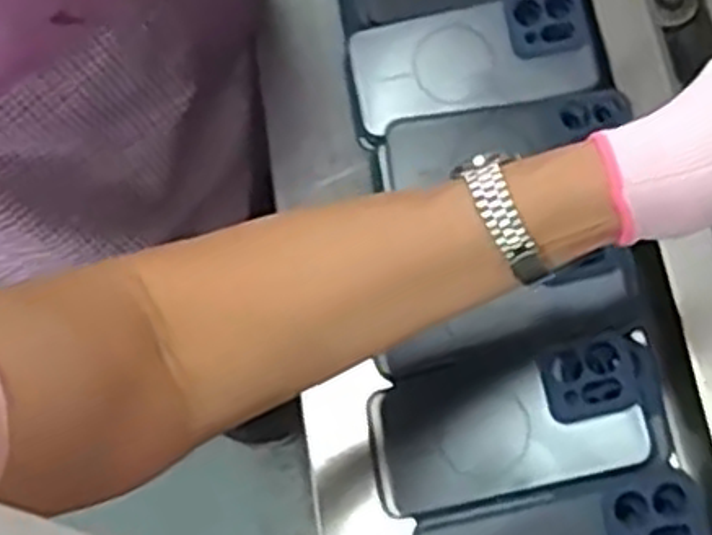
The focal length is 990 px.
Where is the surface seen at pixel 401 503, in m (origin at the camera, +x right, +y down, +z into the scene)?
(0.028, 0.134, 0.584)

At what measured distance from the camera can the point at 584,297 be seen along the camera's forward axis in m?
0.580

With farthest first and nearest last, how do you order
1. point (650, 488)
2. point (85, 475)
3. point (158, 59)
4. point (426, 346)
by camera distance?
point (158, 59) → point (426, 346) → point (650, 488) → point (85, 475)

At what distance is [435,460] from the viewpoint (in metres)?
0.588

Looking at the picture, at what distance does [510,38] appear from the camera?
646 mm

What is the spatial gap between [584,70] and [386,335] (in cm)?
30.3

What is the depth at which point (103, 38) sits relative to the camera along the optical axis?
63.0 centimetres

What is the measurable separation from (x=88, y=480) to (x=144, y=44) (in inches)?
13.89

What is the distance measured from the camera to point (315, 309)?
39.9cm

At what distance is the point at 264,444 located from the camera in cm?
142.5

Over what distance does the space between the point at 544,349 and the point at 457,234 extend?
206mm

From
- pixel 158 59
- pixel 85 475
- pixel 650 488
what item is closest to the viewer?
pixel 85 475

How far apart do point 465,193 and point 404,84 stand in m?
0.262

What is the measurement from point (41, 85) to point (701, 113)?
0.425m

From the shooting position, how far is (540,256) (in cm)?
40.7

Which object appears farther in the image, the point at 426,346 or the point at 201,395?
the point at 426,346

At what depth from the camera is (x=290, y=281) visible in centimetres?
40.0

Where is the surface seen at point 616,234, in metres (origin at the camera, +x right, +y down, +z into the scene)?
(0.110, -0.014, 0.409)

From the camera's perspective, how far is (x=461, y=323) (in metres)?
0.598

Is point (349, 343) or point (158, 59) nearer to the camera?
point (349, 343)

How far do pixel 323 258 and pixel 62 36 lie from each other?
0.996 ft

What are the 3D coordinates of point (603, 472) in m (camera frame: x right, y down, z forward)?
(0.138, 0.112, 0.547)
